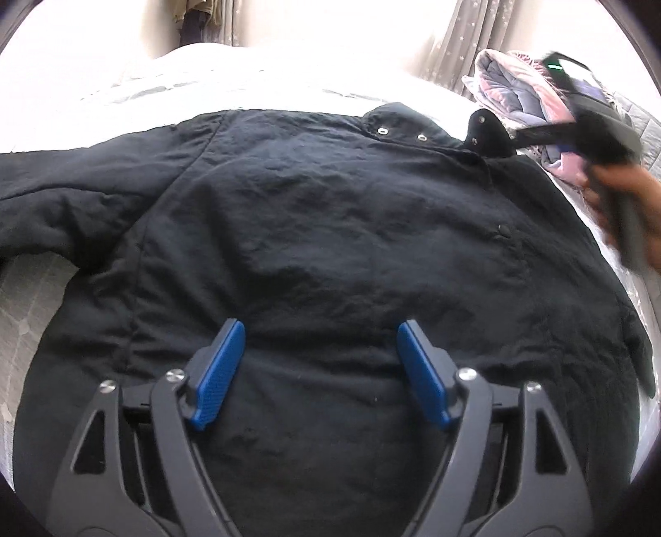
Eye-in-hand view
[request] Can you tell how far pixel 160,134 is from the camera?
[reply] 17.4 centimeters
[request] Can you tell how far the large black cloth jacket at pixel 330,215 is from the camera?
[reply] 16.0 centimeters
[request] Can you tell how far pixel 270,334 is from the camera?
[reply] 10.8 centimeters
